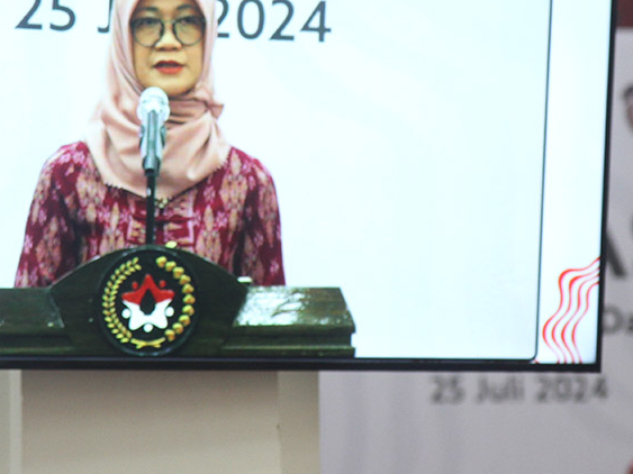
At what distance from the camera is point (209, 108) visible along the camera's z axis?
3876 millimetres

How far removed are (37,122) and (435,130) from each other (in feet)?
1.94

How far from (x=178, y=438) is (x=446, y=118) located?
0.59 meters

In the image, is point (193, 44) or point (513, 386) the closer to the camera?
point (193, 44)

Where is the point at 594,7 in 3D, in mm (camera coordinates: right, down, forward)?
(401, -332, 4136)

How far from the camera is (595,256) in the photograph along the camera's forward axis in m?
4.11

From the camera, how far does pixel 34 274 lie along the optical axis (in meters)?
3.73

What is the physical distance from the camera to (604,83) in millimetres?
4145

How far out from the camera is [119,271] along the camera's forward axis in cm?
365

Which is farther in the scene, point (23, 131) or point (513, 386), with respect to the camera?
point (513, 386)

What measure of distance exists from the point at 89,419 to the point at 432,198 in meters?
0.57

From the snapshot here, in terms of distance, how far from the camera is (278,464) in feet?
13.3

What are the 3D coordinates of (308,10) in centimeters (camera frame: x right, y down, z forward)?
(-1, -31, 395)

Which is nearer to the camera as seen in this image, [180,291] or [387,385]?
[180,291]

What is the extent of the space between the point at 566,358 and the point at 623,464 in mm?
3947

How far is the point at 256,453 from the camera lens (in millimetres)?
4032

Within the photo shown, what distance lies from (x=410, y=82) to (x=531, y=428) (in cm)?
398

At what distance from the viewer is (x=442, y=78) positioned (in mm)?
4043

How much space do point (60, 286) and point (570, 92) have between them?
89 cm

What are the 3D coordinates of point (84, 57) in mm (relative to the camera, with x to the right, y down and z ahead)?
(-308, -238, 3813)

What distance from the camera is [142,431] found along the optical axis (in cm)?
397
